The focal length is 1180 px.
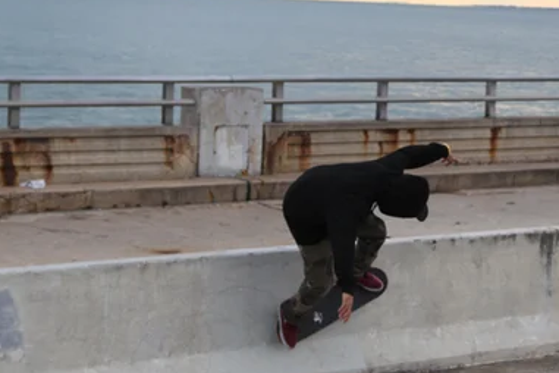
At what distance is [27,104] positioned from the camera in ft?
42.2

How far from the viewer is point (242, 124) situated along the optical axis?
47.5 ft

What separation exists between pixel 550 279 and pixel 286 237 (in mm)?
4448

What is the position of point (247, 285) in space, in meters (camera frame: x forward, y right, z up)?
(7.01, -0.19, -0.58)

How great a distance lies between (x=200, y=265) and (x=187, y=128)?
7.52 meters

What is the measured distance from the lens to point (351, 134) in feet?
50.4

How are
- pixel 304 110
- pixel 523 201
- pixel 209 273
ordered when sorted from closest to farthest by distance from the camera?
pixel 209 273, pixel 523 201, pixel 304 110

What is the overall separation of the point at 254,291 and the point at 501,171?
962cm

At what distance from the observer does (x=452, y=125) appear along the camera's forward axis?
16.0m

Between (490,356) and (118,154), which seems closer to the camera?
(490,356)

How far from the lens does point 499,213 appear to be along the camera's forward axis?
554 inches

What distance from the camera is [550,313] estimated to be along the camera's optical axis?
26.0 ft

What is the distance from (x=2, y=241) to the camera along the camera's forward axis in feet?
37.7

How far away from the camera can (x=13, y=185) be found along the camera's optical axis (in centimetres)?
1326

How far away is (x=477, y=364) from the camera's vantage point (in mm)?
7558

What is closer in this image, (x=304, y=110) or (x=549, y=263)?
(x=549, y=263)

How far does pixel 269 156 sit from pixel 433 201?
83.7 inches

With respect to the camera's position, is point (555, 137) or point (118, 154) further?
point (555, 137)

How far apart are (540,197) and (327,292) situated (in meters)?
8.97

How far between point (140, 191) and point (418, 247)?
648cm

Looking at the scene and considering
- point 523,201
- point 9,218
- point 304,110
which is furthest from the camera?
point 304,110

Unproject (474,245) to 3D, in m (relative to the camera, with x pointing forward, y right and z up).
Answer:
(7.67, 1.26, -0.38)

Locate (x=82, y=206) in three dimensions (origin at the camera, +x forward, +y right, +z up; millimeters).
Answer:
(13193, -2177, -217)
